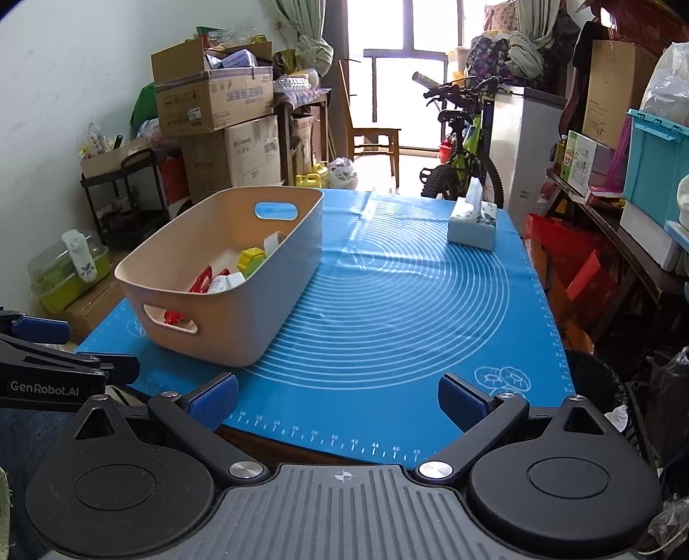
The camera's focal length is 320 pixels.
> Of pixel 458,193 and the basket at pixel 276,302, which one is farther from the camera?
pixel 458,193
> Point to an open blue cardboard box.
There isn't an open blue cardboard box in this view.
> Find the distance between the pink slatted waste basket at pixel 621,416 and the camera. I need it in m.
I can't spot any pink slatted waste basket.
